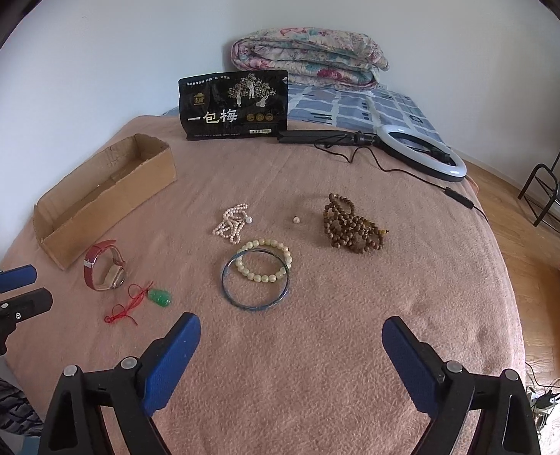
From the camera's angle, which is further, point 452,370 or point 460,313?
point 460,313

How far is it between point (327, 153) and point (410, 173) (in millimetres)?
175

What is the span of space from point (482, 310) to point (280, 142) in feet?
1.502

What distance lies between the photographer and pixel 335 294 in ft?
0.761

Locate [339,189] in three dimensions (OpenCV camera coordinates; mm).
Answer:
(93, -61, 363)

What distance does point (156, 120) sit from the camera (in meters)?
0.597

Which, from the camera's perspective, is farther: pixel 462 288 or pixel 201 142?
pixel 201 142

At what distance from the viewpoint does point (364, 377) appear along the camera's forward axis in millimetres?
170

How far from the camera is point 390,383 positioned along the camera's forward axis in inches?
6.43

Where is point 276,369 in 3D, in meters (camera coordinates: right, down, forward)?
(-0.004, 0.122, 0.178)

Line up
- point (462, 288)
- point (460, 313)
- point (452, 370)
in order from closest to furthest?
point (452, 370) → point (460, 313) → point (462, 288)

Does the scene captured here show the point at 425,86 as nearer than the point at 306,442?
No

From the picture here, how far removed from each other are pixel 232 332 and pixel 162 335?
0.074 m

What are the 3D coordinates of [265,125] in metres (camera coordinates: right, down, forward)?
(-0.032, -0.220, 0.471)

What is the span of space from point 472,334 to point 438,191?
29.3cm

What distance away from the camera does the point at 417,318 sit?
0.684 ft

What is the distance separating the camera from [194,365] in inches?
6.95

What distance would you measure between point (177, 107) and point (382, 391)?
1014mm

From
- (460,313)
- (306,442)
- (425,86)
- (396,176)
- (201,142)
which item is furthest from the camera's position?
(425,86)

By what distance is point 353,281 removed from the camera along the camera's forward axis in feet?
0.796

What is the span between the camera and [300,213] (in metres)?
0.317

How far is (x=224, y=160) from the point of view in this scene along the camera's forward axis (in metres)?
0.420

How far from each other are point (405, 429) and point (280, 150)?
1.545 feet
